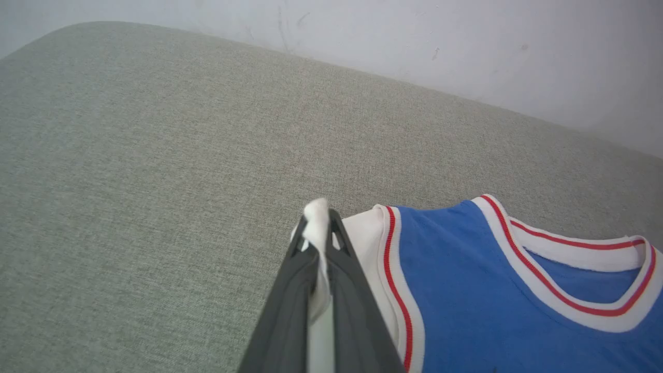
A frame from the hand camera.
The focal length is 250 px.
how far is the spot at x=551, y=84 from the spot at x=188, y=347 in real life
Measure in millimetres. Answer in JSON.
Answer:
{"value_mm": 596}
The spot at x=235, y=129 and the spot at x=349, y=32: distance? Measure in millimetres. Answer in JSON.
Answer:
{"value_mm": 310}
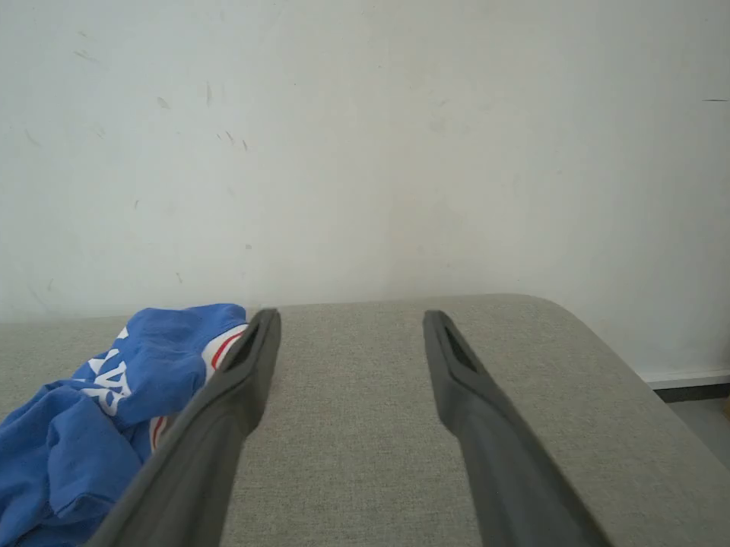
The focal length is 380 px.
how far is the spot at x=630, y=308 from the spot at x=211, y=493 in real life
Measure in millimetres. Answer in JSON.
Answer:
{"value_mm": 759}
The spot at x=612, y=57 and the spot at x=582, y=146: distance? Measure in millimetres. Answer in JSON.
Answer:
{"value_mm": 109}
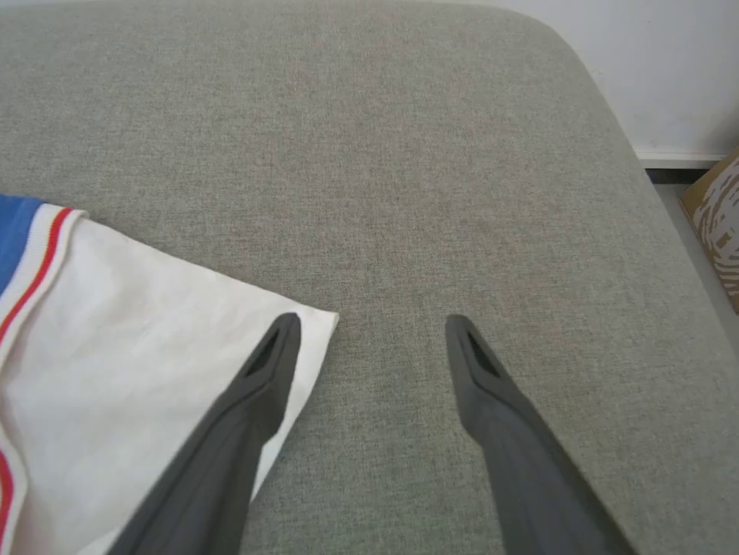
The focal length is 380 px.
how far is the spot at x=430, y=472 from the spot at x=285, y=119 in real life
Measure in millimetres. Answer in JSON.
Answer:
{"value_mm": 198}
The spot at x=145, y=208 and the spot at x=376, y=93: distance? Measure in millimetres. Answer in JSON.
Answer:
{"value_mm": 152}
